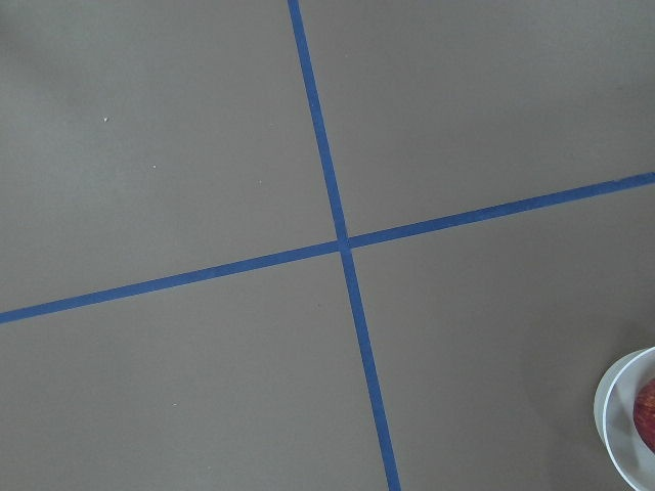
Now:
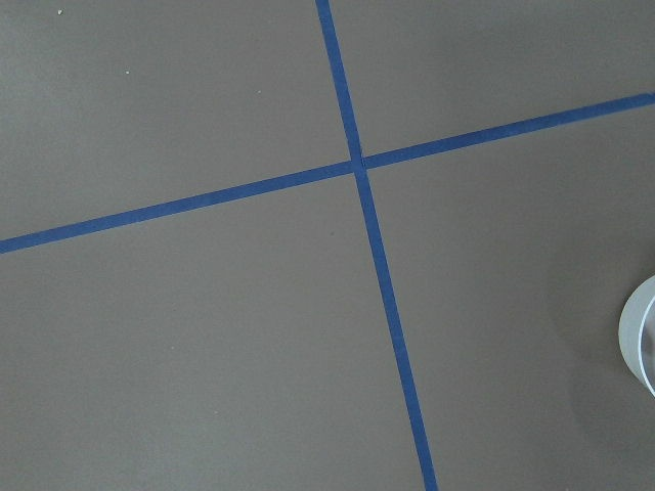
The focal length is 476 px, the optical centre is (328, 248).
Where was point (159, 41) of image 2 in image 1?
[181, 141]
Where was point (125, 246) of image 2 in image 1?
[142, 311]
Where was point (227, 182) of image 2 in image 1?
[230, 258]
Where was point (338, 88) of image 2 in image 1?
[327, 179]
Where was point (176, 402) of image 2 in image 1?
[176, 455]
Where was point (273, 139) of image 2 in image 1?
[271, 222]
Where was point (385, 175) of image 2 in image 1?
[368, 254]
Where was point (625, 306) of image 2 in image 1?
[600, 383]
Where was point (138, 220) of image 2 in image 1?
[155, 289]
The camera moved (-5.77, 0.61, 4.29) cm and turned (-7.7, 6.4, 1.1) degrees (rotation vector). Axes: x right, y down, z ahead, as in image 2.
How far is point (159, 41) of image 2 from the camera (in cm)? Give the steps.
Match in image 1: (181, 141)
Lens distortion: small
Without the rotation = (181, 141) rotated by (7.7, -6.4, -1.1) degrees = (110, 68)
Shift in x = 110 − 159 = -49 px
Pixels from centre = 110 − 328 = -218 px
Depth = (focal length × move right − pixels from centre × move ahead) / shift = (476 × (-5.77) − (-218) × 4.29) / (-49) = (-2746.52 − (-935.22)) / (-49) = -1811.3 / (-49) = 37.0 cm
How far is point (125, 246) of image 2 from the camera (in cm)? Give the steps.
Match in image 1: (142, 311)
Lens distortion: small
Without the rotation = (142, 311) rotated by (7.7, -6.4, -1.1) degrees = (80, 252)
Shift in x = 80 − 125 = -45 px
Pixels from centre = 80 − 328 = -248 px
Depth = (focal length × move right − pixels from centre × move ahead) / shift = (476 × (-5.77) − (-248) × 4.29) / (-45) = (-2746.52 − (-1063.92)) / (-45) = -1682.6 / (-45) = 37.4 cm
